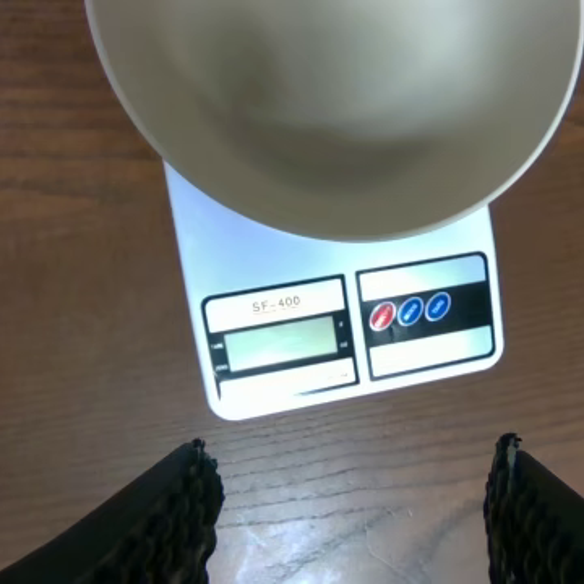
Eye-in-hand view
Gripper should approach the white bowl at 351,114. Up or down in the image? Answer: up
gripper goes 30 cm forward, fingertips short of the white scale at 333,322? Answer: Nope.
To move the white bowl at 351,114 onto the spot where the white scale at 333,322 is, which way and how far in camera left/right, up/down and forward/back? Use cm. Use signs: + is right and up and forward. Answer: -0.9, -9.5, 1.9
